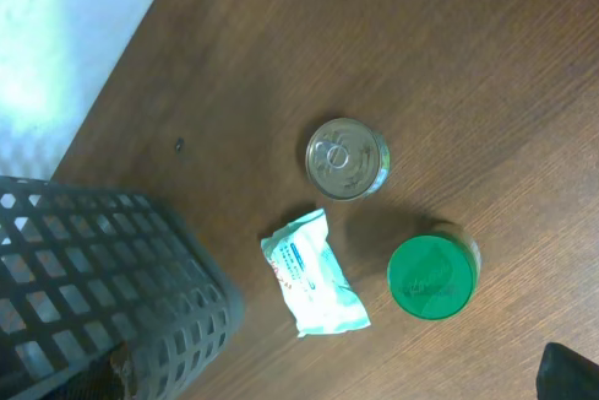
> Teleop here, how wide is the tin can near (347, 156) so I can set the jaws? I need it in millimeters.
Maybe 80 millimeters.
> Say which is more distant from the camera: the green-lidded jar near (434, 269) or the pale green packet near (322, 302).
The pale green packet, by depth.
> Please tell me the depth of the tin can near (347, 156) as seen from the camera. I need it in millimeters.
368 millimeters, roughly.
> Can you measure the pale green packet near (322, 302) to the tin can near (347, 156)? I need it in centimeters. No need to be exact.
Roughly 14 centimeters in a straight line.
